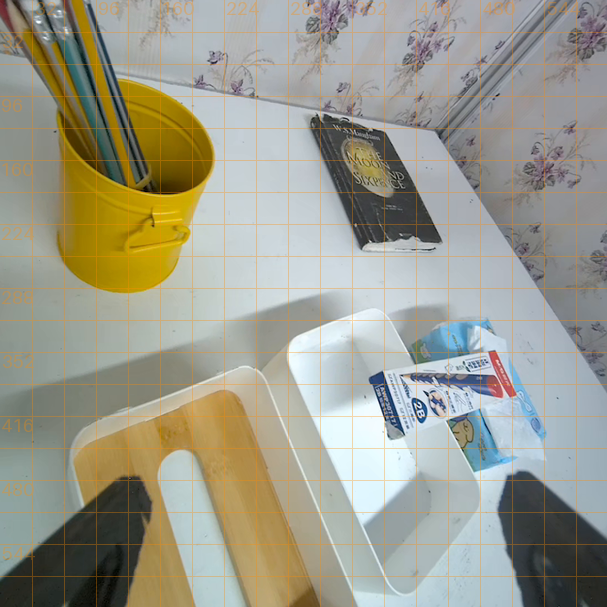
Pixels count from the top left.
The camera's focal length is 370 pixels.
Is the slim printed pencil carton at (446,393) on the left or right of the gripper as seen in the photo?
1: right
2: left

1

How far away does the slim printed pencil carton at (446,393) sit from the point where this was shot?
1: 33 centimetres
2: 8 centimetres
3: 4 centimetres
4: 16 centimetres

1

